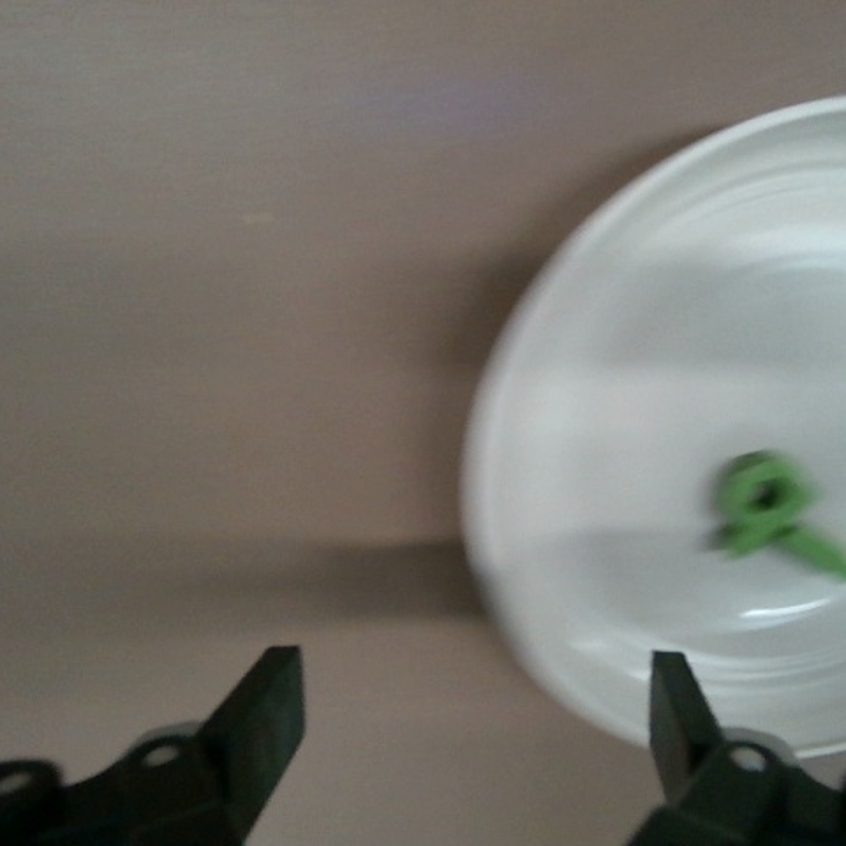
(1) from the fingertips, is the beige plate at (804, 316) under 0.2 meters away
1. No
2. Yes
Solution: 2
